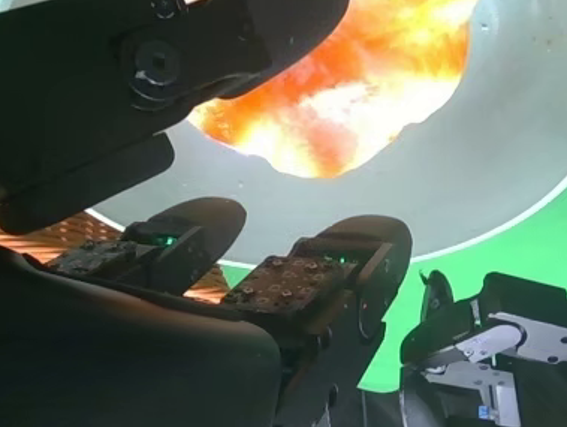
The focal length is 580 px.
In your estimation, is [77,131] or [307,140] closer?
[77,131]

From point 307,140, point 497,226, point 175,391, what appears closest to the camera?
point 175,391

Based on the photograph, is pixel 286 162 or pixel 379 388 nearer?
pixel 286 162

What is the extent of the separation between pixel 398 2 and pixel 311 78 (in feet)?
0.111

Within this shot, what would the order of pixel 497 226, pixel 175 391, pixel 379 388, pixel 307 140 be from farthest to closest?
pixel 379 388 → pixel 497 226 → pixel 307 140 → pixel 175 391

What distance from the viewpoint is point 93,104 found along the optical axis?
76 mm

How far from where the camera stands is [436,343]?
265mm

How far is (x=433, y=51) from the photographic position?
17.1 cm

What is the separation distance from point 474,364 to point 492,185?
0.086m

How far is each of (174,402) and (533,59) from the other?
0.189 meters

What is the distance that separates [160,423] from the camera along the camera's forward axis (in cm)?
6.3

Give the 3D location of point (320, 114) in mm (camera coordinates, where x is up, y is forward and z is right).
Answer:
(31, 185, 12)

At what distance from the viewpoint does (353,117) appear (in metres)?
0.184

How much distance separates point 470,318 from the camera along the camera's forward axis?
254 millimetres

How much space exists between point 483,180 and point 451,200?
0.061 ft

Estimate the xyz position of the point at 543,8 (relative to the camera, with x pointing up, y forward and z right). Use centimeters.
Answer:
(6.7, 18.7, 8.6)

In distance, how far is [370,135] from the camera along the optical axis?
18.9 cm

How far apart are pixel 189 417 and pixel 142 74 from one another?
4.4cm

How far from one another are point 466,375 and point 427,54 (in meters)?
0.164

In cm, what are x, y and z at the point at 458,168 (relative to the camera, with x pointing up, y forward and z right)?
(2.0, 25.1, 7.6)

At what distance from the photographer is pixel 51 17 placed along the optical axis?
0.234 feet

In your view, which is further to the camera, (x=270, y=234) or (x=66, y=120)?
(x=270, y=234)

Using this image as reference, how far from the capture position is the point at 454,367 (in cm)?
26.9
